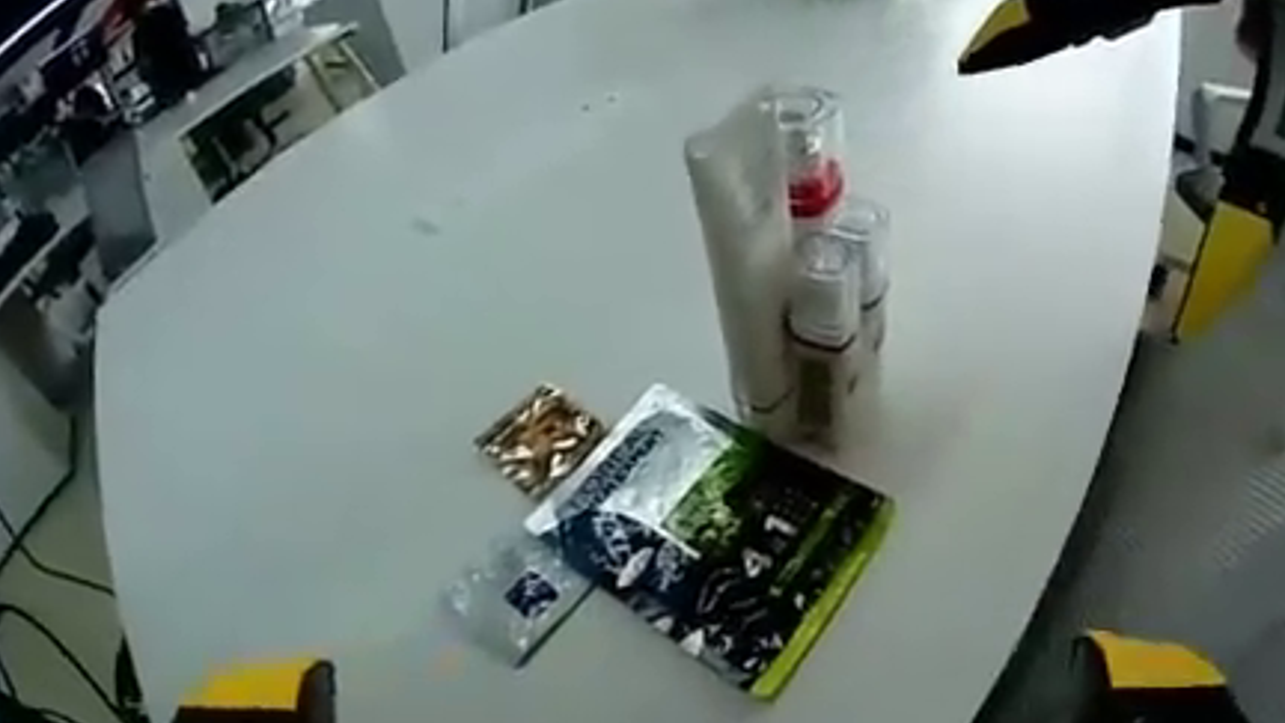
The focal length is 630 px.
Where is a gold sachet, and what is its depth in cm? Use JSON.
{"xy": [539, 438], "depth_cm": 36.6}
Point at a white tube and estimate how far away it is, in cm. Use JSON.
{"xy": [739, 263], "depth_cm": 24.4}
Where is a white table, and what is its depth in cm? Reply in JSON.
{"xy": [388, 307], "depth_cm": 48.5}
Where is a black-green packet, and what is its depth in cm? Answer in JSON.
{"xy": [730, 531], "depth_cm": 30.4}
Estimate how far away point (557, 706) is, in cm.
25.5
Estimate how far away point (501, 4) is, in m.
1.245
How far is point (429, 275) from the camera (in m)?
0.507
